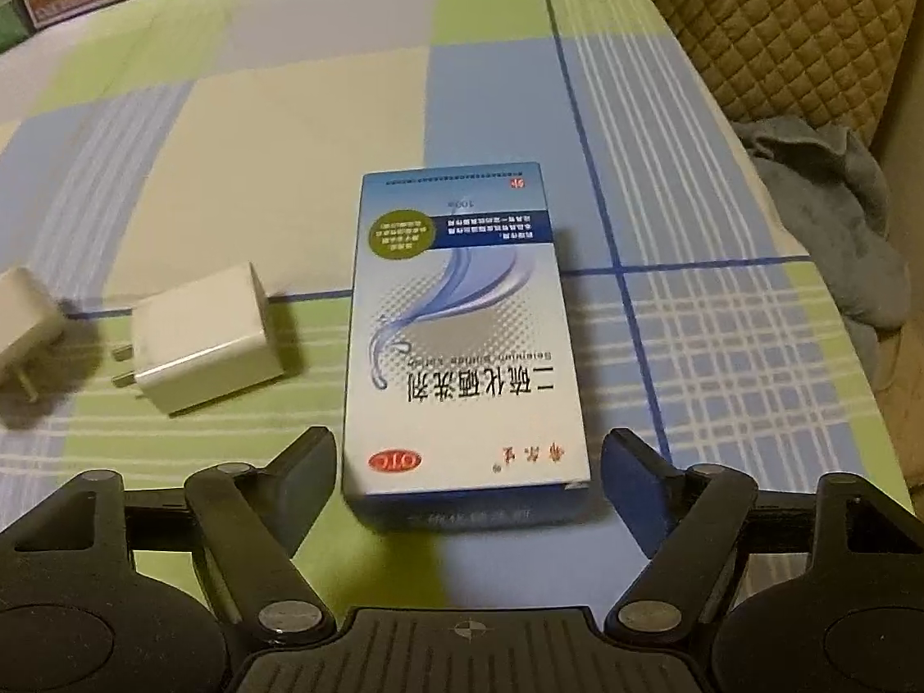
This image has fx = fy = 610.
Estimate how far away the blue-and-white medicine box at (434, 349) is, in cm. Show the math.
True span ≈ 6.4 cm
Opposite edges: (348, 355), (571, 341)
Span in pixels = sqrt((571 - 348)^2 + (355 - 341)^2) = 223 px
Distance = focal length * true span / span in pixels = 610 * 6.4 / 223 = 17.5 cm
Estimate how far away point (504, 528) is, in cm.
18.0
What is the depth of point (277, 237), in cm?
25.7
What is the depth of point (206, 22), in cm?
38.4
